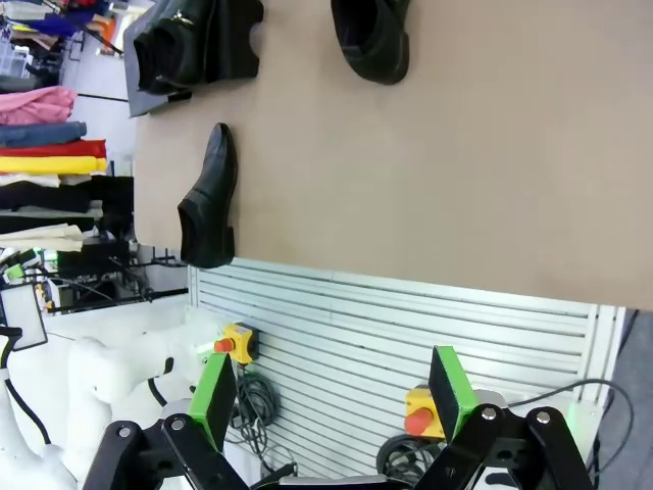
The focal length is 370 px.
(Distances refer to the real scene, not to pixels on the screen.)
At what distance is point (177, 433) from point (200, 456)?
0.038 feet

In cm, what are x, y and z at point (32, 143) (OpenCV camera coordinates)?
(-147.4, -54.7, 138.1)

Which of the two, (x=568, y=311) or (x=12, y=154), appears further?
(x=12, y=154)

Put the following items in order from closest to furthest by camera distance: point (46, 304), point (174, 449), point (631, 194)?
point (174, 449)
point (631, 194)
point (46, 304)

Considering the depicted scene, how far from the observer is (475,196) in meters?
0.420

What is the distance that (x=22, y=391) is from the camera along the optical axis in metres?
0.754

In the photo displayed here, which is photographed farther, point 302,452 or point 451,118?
point 302,452

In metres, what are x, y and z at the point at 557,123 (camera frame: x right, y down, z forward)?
(0.263, -0.147, 0.347)

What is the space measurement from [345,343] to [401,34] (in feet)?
1.841

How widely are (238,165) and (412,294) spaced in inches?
15.51

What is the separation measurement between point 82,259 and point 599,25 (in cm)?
300.1

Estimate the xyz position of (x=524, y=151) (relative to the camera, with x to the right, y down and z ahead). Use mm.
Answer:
(229, -116, 376)

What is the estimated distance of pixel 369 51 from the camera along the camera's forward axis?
0.392 metres

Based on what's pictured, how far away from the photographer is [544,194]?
368 mm

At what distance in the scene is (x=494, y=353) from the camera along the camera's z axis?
1.788 ft

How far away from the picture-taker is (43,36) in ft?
12.895

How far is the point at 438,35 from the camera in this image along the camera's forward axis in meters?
0.417

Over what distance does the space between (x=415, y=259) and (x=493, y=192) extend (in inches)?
5.28

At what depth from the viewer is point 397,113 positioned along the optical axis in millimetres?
470

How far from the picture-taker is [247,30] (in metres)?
0.578

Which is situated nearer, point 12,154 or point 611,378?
point 611,378

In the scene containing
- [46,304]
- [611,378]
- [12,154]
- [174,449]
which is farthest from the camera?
[46,304]

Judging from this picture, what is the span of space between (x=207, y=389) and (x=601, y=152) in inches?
16.92
